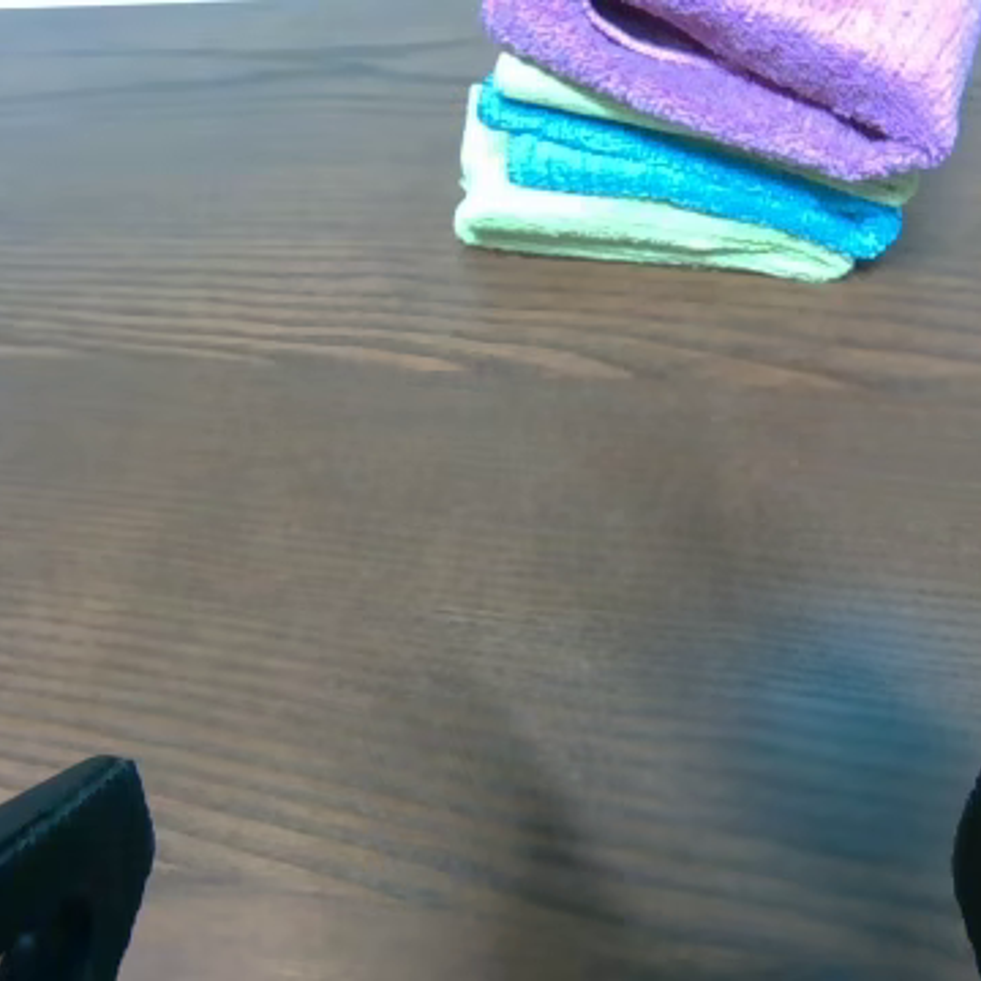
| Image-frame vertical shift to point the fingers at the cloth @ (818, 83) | up |
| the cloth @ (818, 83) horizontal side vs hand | right |
